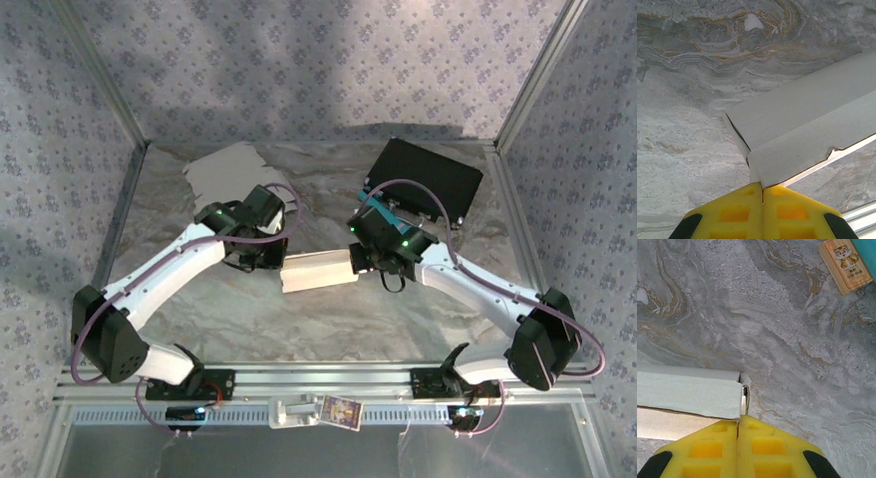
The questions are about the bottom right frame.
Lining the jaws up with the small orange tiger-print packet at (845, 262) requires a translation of 4.5 inches right and 2.3 inches up.
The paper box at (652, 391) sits 1.8 inches from the gripper's fingertips.
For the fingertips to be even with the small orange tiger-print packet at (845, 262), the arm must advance 6.5 inches.
